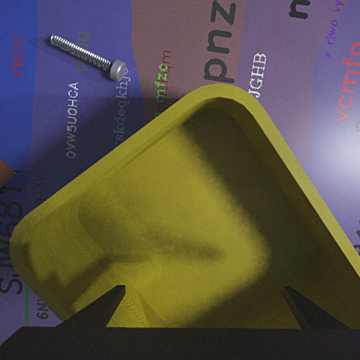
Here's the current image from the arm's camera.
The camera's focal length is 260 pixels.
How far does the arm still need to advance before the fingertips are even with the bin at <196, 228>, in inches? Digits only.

1.5

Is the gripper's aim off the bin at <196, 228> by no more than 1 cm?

no

